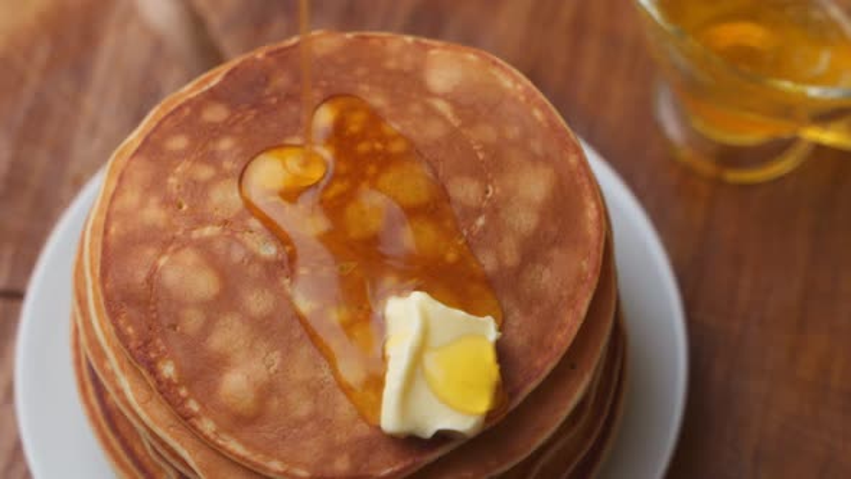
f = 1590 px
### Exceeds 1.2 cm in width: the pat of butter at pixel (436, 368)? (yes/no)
Yes

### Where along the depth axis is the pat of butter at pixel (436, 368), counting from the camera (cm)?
Approx. 41.8 cm

